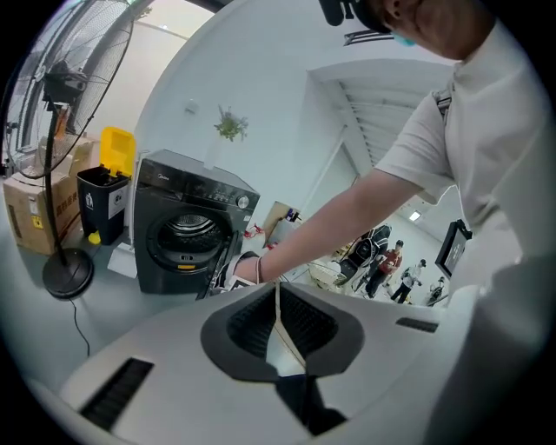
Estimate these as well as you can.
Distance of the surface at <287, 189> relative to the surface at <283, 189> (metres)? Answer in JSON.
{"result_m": 0.068}
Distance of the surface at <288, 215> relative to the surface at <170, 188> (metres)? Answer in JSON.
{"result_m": 1.699}
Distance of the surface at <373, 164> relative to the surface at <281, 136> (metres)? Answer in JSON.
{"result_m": 2.903}
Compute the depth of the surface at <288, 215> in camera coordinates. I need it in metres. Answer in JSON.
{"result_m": 2.026}
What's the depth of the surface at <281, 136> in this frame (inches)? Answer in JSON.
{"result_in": 52.7}
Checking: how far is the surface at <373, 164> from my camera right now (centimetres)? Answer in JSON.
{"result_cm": 283.1}
